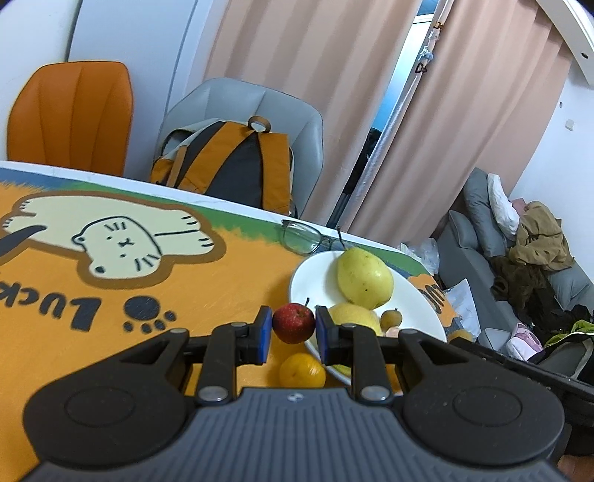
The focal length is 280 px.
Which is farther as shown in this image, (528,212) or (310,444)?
(528,212)

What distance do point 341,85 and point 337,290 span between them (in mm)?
1297

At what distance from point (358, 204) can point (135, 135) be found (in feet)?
4.277

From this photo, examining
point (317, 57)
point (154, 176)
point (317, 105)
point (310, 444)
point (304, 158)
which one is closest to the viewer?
point (310, 444)

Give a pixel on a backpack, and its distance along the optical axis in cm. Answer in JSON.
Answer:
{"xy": [230, 167], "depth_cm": 62.2}

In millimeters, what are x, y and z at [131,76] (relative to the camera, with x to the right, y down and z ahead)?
(-570, -599, 703)

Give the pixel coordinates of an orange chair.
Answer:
(71, 111)

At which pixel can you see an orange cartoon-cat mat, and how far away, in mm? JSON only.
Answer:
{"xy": [111, 245], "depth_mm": 276}

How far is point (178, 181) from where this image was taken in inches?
22.90

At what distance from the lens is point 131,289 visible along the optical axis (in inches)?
9.66

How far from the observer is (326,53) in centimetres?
114.3

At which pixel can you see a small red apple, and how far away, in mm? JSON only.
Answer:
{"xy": [293, 322], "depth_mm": 133}

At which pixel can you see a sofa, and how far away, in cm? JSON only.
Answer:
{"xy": [465, 267], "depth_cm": 158.3}

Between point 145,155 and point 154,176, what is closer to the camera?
point 154,176

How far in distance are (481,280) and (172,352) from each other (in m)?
1.822

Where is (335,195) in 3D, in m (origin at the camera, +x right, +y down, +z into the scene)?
(0.251, -0.316, 1.669)

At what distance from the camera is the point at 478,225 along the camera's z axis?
1.680 meters

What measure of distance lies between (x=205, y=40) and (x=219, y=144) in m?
0.578

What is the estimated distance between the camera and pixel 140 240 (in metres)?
0.301

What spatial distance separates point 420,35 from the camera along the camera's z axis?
1.093 metres

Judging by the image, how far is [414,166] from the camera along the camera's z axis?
1.552 meters

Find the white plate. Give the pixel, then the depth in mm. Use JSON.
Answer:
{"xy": [316, 274], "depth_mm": 324}

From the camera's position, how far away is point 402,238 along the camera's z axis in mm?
1940
